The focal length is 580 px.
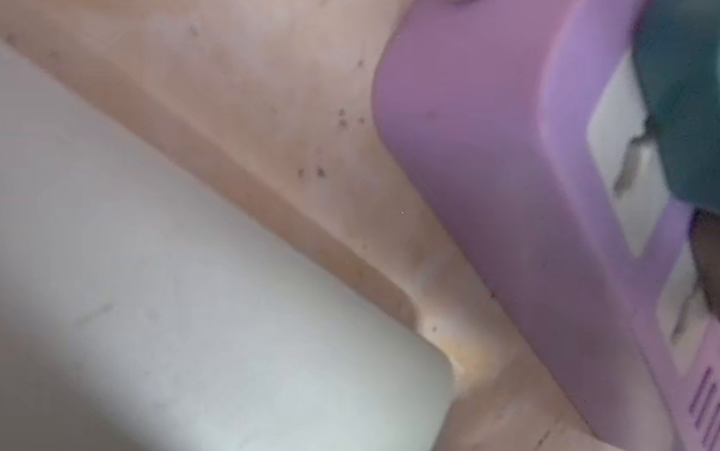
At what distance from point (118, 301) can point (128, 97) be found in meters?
0.025

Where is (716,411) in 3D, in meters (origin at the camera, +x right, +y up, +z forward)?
(0.096, -0.048, 0.161)

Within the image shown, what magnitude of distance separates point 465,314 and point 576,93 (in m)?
0.056

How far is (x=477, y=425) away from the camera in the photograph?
139mm

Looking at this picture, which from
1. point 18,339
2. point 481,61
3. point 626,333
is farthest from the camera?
point 626,333

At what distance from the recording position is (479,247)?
4.62 inches

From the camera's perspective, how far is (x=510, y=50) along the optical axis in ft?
0.280

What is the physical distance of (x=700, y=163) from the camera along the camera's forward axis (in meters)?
0.101

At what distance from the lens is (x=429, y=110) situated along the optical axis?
0.091 meters

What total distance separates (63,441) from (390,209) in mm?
66

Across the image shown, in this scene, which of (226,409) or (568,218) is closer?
(226,409)

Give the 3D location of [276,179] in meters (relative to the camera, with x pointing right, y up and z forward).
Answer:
(-0.013, 0.006, 0.089)

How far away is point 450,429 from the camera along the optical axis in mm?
132

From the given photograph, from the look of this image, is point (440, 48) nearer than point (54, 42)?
No

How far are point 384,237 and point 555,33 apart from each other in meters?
0.041

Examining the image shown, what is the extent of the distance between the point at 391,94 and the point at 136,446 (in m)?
0.062

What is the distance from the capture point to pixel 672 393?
0.135 m

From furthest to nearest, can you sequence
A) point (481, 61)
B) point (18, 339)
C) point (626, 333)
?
point (626, 333) > point (481, 61) > point (18, 339)

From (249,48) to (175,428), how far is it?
49 mm

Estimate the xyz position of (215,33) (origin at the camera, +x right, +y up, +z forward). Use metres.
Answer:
(-0.019, 0.023, 0.079)

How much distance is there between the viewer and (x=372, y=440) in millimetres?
95

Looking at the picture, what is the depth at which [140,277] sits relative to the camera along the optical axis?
0.205ft

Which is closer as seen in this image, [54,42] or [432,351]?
[54,42]
